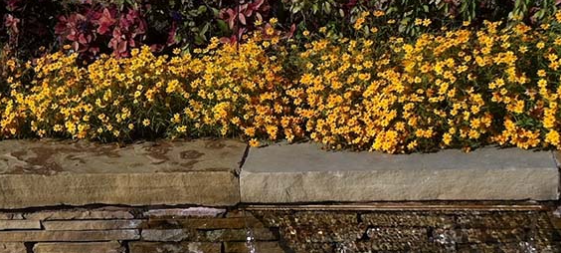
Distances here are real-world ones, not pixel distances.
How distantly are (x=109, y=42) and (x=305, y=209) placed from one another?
185cm

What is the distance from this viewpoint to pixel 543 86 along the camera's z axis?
176 inches

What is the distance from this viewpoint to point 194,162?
14.1ft

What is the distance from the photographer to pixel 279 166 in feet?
13.8

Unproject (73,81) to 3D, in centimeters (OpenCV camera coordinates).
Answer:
(-95, -21, 501)

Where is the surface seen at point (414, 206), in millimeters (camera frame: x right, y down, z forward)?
(517, 309, 4131)

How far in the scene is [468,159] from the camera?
4.21 metres

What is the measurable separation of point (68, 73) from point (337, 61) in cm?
129

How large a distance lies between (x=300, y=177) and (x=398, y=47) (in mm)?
1308

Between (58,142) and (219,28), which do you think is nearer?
(58,142)

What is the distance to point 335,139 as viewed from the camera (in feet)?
14.7

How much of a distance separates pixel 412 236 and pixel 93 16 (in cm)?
233

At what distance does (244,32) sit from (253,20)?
84 mm

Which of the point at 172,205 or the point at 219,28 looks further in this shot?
the point at 219,28

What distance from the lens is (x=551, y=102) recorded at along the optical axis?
4.34 m

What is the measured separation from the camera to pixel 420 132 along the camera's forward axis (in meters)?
4.34

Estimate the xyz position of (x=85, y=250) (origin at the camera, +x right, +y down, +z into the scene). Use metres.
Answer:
(-0.78, 0.50, 4.35)

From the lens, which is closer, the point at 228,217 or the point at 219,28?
the point at 228,217

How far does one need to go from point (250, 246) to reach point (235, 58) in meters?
1.08

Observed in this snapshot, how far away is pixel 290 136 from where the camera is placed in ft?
15.1

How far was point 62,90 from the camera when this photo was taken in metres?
4.86
